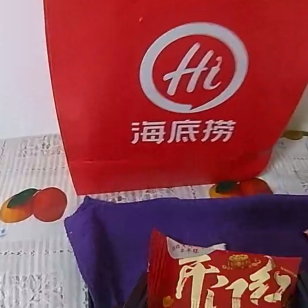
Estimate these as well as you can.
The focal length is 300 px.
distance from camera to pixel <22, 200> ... 0.321 m
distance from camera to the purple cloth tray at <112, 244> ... 0.267 m
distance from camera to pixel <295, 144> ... 0.421 m
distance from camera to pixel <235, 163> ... 0.322 m
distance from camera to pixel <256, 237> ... 0.288 m
